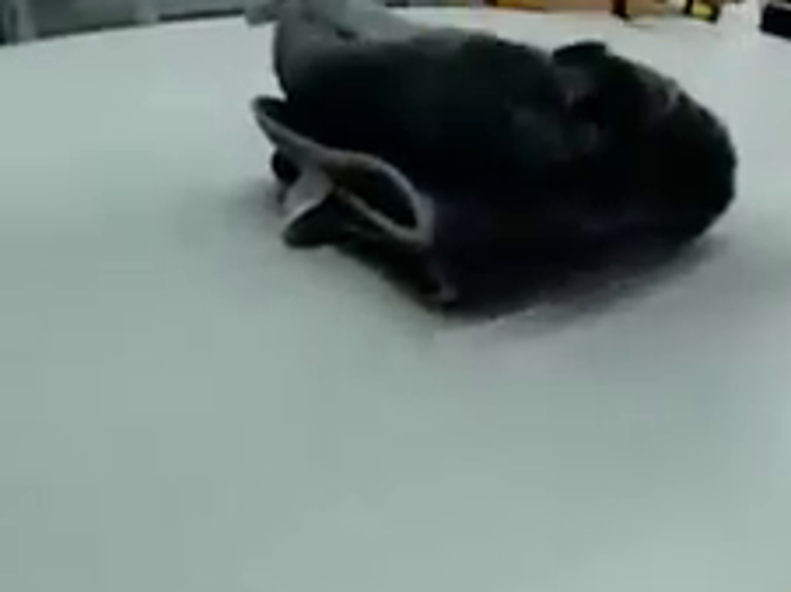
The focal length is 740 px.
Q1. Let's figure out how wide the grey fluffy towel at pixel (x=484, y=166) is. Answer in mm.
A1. 92 millimetres.

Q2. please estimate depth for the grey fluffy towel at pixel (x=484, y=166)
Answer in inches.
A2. 9.6 inches.

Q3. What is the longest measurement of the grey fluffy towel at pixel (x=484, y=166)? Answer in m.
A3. 0.211 metres.

